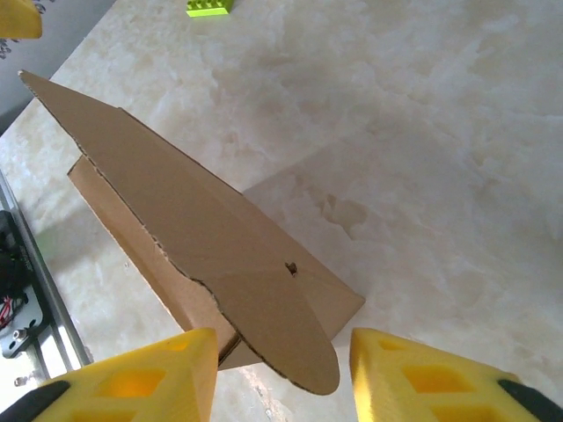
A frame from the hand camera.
Identify whichever of the spot at <466, 383> and the spot at <376, 235> lies farther from the camera.
Answer: The spot at <376, 235>.
distance from the spot at <105, 383> to the spot at <159, 229>? In centimetres, please.
Answer: 4.6cm.
Please give distance of the spot at <466, 383> from the spot at <372, 163>. In centimetres, please.
Answer: 24.4cm.
Calculate the distance from the spot at <233, 406> to the spot at <376, 235>. In centimetres, please.
Answer: 17.9cm.
closer one? the spot at <420, 271> / the spot at <159, 229>
Answer: The spot at <159, 229>.
Which one is more in the foreground, the spot at <372, 163> or the spot at <105, 383>?
Answer: The spot at <105, 383>.
